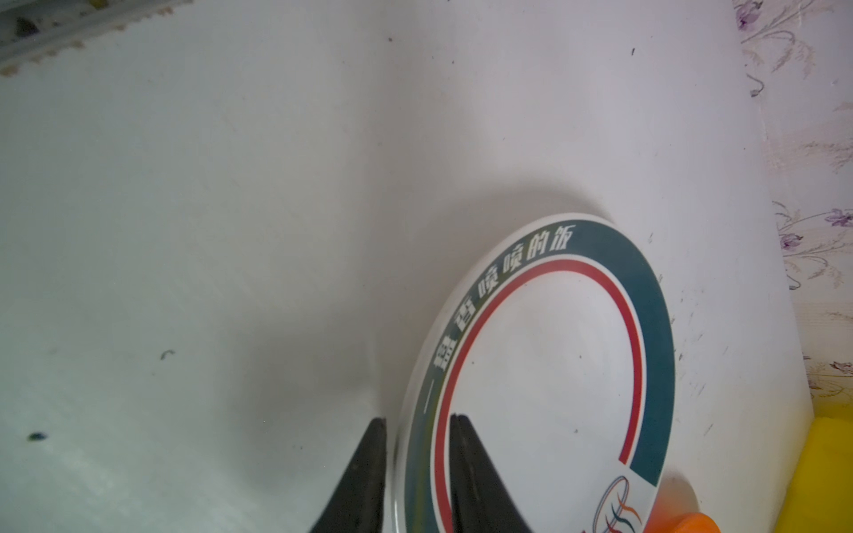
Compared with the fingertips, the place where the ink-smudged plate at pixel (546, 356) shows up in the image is higher.
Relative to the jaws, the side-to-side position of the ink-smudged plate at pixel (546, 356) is 6.4 centimeters right.
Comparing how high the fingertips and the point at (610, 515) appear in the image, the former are higher.
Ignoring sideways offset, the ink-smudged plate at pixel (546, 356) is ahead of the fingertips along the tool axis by 5.1 centimeters.
